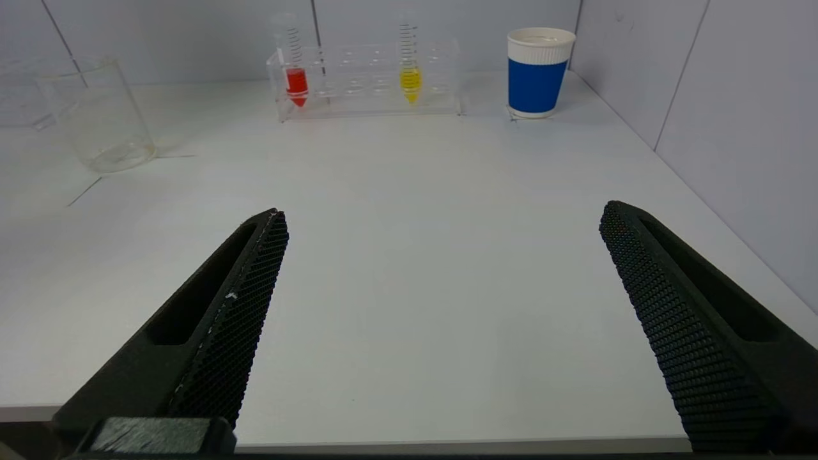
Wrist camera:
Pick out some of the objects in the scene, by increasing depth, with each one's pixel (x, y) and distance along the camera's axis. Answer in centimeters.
1. clear plastic beaker: [94, 105], 41.4 cm
2. blue paper cup: [539, 57], 46.4 cm
3. test tube: [287, 34], 51.6 cm
4. test tube: [411, 80], 51.7 cm
5. clear test tube rack: [358, 80], 61.6 cm

